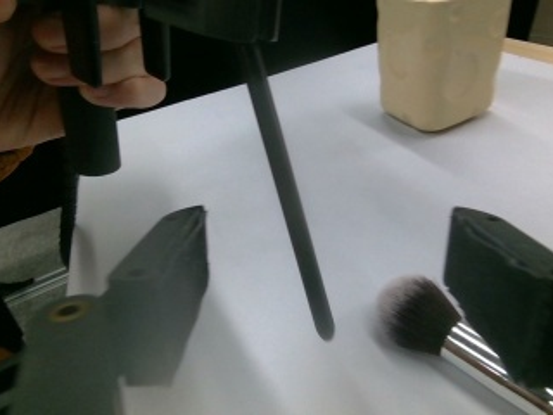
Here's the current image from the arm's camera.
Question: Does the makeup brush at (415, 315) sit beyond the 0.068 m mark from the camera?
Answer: yes

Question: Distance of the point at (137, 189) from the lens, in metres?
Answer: about 0.350 m

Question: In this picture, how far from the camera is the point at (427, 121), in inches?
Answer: about 12.3 in

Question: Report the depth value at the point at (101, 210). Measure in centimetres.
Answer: about 33.4 cm

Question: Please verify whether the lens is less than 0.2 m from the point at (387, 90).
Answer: no

